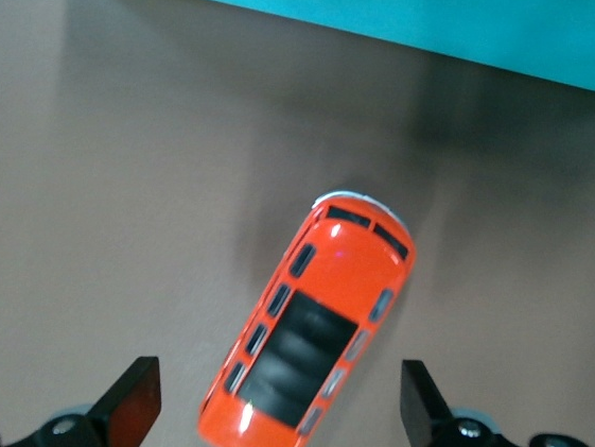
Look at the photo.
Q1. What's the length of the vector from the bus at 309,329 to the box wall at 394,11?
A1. 126 millimetres

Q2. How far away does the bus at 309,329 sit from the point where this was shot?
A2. 158 millimetres

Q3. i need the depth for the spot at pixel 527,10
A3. 120 millimetres

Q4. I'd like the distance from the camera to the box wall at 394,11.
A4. 154 millimetres

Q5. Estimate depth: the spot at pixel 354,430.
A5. 215 millimetres

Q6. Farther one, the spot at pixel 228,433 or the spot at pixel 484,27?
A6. the spot at pixel 228,433

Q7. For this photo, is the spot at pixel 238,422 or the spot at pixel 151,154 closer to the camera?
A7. the spot at pixel 238,422

